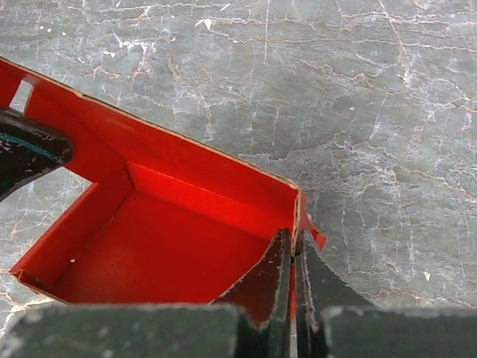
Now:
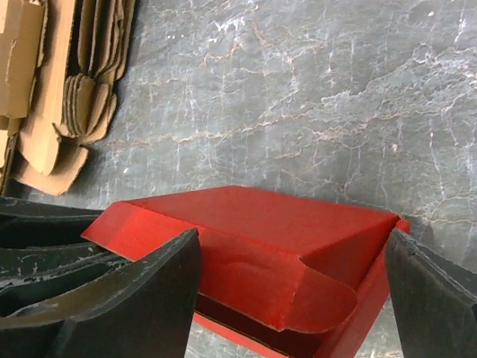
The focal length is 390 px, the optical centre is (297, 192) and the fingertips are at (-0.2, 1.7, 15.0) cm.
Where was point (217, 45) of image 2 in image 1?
[115, 61]
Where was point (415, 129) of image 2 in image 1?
[329, 204]
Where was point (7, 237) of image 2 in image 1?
out of view
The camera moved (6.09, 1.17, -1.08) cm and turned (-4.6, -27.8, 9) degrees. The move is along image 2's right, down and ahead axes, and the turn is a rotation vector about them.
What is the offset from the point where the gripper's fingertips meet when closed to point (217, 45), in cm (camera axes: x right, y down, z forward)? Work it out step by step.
Same point in image 1: (115, 61)
Lens distortion: small
With the camera's turn undone = (115, 61) rotated by (4.6, 27.8, -9) degrees = (295, 54)
Parallax in x = 295 - 217 = 78 px
Pixels from centre = 295 - 297 = -2 px
Depth = (focal length * move right - pixels from centre * move ahead) / parallax = (390 * 6.09 - (-2) * (-1.08)) / 78 = (2375.1 - 2.16) / 78 = 2372.94 / 78 = 30.4 cm
Right of the camera = (x - centre x) * depth / focal length = (217 - 297) * 30.4 / 390 = -6.2 cm
Down from the camera = (y - centre y) * depth / focal length = (45 - 192) * 30.4 / 390 = -11.5 cm
Offset = (right, down, depth) - fingertips = (-6.2, -11.5, 30.4) - (-0.2, 1.7, 15.0) = (-6.0, -13.2, 15.4) cm
Between the fingers? no
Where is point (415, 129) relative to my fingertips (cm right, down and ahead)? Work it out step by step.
Same point in image 1: (329, 204)
Lens distortion: small
With the camera's turn undone = (329, 204) rotated by (4.6, 27.8, -9) degrees = (544, 148)
Parallax in x = 544 - 415 = 129 px
Pixels from centre = 544 - 297 = 247 px
Depth = (focal length * move right - pixels from centre * move ahead) / parallax = (390 * 6.09 - 247 * (-1.08)) / 129 = (2375.1 - (-266.76)) / 129 = 2641.86 / 129 = 20.5 cm
Right of the camera = (x - centre x) * depth / focal length = (415 - 297) * 20.5 / 390 = 6.2 cm
Down from the camera = (y - centre y) * depth / focal length = (129 - 192) * 20.5 / 390 = -3.3 cm
Offset = (right, down, depth) - fingertips = (6.2, -3.3, 20.5) - (-0.2, 1.7, 15.0) = (6.4, -5.0, 5.5) cm
Between the fingers? no
